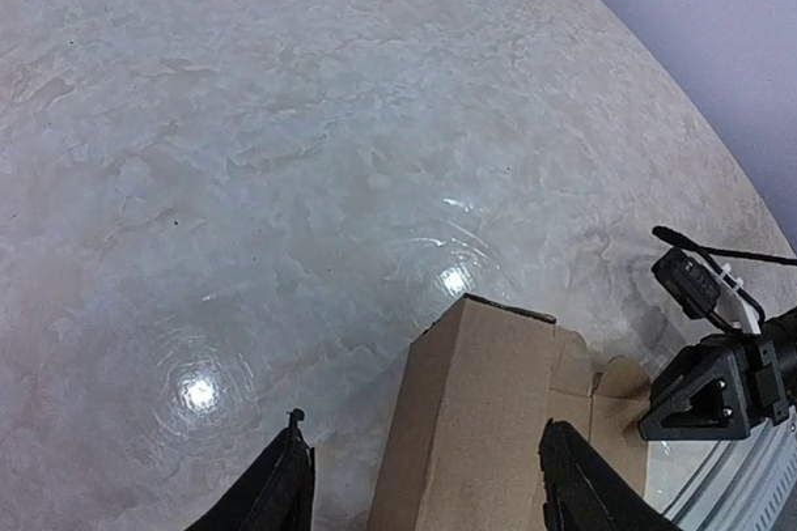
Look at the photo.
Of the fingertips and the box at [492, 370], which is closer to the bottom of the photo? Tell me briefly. The fingertips are nearer the bottom of the photo than the box at [492, 370].
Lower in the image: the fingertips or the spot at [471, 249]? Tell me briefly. In the image, the fingertips appear lower than the spot at [471, 249].
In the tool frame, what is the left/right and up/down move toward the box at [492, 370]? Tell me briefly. Go 3.2 centimeters to the right and 6.4 centimeters down.
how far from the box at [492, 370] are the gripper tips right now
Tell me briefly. About 11.4 centimeters.
